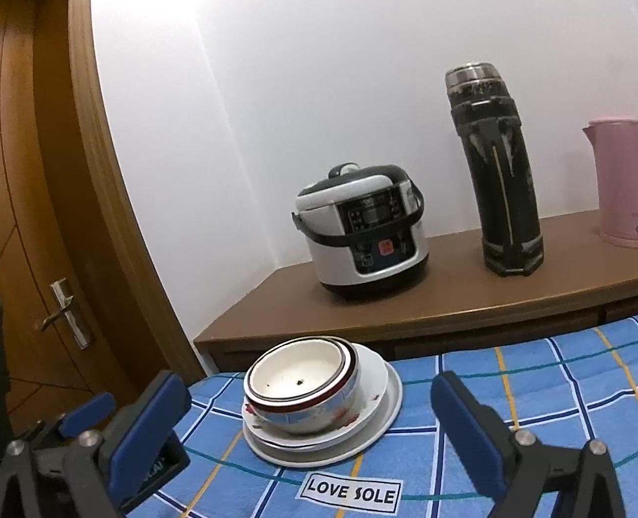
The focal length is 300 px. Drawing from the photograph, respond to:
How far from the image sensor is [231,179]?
77.7 cm

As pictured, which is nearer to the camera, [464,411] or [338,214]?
[464,411]

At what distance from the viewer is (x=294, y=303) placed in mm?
585

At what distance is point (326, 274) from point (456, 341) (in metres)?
0.242

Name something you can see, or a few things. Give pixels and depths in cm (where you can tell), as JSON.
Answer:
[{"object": "plates", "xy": [383, 395], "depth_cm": 28.3}, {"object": "bowls", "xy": [302, 390]}]

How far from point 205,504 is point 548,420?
0.365 metres

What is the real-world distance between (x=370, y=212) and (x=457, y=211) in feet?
1.227

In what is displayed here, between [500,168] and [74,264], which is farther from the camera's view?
[74,264]

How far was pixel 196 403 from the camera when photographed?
400mm

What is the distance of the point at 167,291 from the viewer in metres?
0.516

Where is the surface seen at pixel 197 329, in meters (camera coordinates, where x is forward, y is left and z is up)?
(0.571, 0.248, -0.141)

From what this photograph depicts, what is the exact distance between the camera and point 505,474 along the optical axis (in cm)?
5.2

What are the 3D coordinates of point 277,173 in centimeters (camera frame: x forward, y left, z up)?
(81.9, 11.4, 24.1)

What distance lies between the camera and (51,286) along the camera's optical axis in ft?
1.459

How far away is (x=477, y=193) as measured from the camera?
436 mm

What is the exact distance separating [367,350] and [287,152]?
60.3 centimetres

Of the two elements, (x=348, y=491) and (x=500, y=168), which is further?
(x=500, y=168)

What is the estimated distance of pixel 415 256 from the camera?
48.0cm
